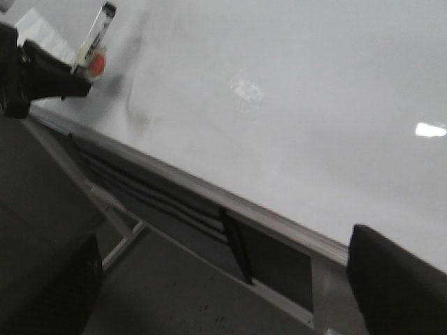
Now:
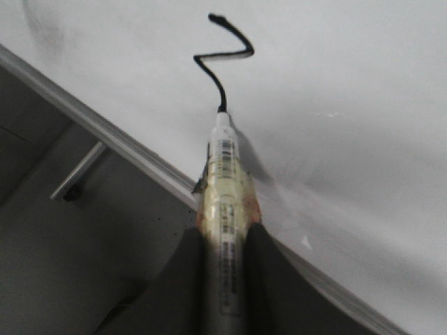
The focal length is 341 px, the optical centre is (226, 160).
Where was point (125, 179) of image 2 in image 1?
[142, 284]
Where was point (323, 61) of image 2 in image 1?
[283, 110]
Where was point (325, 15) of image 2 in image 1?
[281, 91]
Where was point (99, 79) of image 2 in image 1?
[170, 142]
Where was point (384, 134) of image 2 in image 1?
[313, 136]
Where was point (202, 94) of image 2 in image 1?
[229, 137]
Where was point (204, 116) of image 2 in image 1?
[230, 148]
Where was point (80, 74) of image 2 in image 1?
[158, 141]
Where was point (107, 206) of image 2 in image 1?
[124, 312]
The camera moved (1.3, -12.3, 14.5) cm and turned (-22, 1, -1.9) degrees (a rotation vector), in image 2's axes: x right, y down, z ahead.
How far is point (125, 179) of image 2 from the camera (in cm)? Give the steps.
Match in image 1: (142, 284)
Lens distortion: small
Without the rotation = (142, 284) rotated by (22, -1, 1.9) degrees = (139, 145)
Shift in y = 145 − 179 = -34 px
Pixels from centre = 145 − 160 = -15 px
Depth = (focal length × move down − pixels from centre × move ahead) ÷ shift = (341 × (-12.3) − (-15) × 14.5) ÷ (-34) = (-4194.3 − (-217.5)) ÷ (-34) = -3976.8 ÷ (-34) = 117.0 cm
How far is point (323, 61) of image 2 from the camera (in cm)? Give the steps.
Match in image 1: (283, 110)
Lens distortion: small
Without the rotation = (283, 110) rotated by (22, -1, 1.9) degrees = (289, -37)
Shift in y = -37 − 61 = -98 px
Pixels from centre = -37 − 160 = -197 px
Depth = (focal length × move down − pixels from centre × move ahead) ÷ shift = (341 × (-12.3) − (-197) × 14.5) ÷ (-98) = (-4194.3 − (-2856.5)) ÷ (-98) = -1337.8 ÷ (-98) = 13.7 cm
